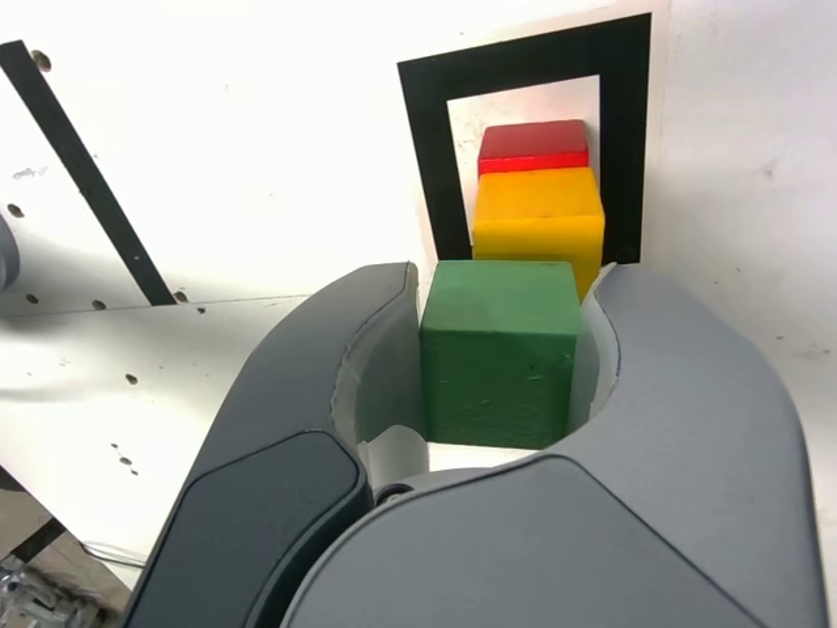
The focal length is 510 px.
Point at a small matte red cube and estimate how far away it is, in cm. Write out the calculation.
Position in the image: (532, 144)
Endpoints: (480, 150), (587, 142)
Apparent size = sqrt((587 - 480)^2 + (150 - 142)^2) = 107 px
True size: about 3.9 cm
Depth = focal length * true size / apparent size = 510 * 3.9 / 107 = 18.6 cm
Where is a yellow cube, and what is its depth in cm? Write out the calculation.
Position in the image: (536, 215)
Endpoints: (472, 233), (603, 233)
Apparent size = 603 - 472 = 131 px
True size: about 3.9 cm
Depth = focal length * true size / apparent size = 510 * 3.9 / 131 = 15.2 cm
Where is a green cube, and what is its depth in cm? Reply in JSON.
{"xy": [487, 389], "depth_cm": 12.0}
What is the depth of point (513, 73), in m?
0.20
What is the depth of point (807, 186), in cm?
21.1
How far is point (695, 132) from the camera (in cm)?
20.6
